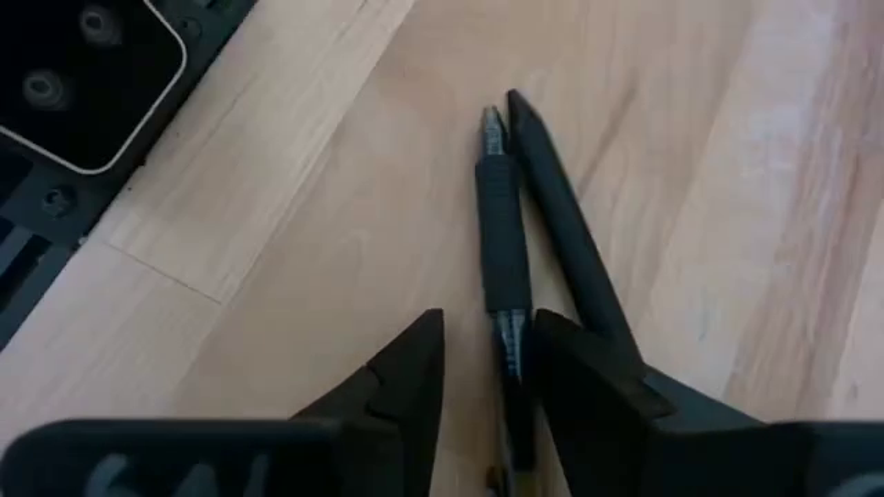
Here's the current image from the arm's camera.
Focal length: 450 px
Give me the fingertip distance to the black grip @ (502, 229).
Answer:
roughly 4.1 centimeters
